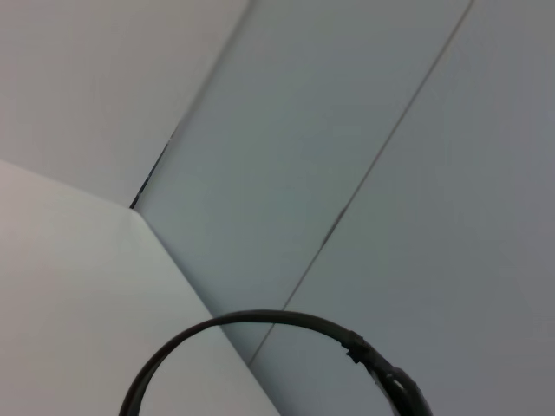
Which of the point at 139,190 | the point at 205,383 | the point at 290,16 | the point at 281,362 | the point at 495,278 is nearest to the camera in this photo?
the point at 495,278

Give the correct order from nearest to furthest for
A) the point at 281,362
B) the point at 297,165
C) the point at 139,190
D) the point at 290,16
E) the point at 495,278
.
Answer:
the point at 495,278 < the point at 281,362 < the point at 297,165 < the point at 290,16 < the point at 139,190

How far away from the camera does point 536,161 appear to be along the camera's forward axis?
412 mm

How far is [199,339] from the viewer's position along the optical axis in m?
0.553

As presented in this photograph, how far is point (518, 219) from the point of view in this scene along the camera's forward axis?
0.409 meters

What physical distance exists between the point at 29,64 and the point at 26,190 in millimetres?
159

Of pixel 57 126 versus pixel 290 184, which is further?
pixel 57 126

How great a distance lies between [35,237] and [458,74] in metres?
0.452

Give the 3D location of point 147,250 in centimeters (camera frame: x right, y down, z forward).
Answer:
(-18.2, 5.5, 70.9)

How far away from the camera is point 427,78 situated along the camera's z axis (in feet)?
1.680

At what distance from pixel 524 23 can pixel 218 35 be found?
1.464 feet

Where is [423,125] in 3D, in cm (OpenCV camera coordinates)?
(13.3, -8.0, 49.8)

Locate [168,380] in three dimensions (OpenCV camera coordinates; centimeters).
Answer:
(-9.8, 14.6, 45.0)

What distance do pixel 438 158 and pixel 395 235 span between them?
80mm

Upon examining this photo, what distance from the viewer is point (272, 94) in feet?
2.224

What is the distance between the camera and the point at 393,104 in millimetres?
532

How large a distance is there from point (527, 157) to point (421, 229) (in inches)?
4.12

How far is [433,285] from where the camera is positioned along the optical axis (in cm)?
44.3

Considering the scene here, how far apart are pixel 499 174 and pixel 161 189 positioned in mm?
526

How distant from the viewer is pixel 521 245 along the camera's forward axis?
40.0cm

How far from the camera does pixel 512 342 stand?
1.264 feet

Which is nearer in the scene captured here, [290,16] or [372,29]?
[372,29]

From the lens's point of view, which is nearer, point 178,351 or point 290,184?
point 178,351
